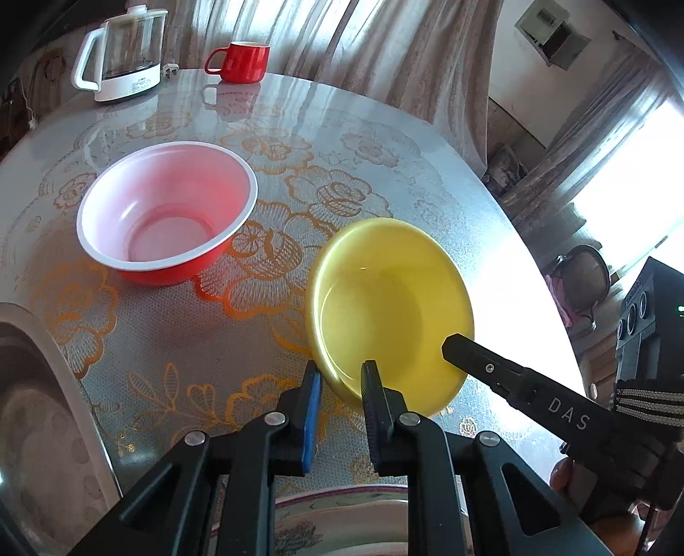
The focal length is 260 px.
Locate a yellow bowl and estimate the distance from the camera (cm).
column 391, row 308, 17.9 cm
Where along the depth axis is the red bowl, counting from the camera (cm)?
The depth is 16.2 cm.
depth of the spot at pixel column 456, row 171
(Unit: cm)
The spot at pixel column 456, row 171 sits about 45.5 cm away.
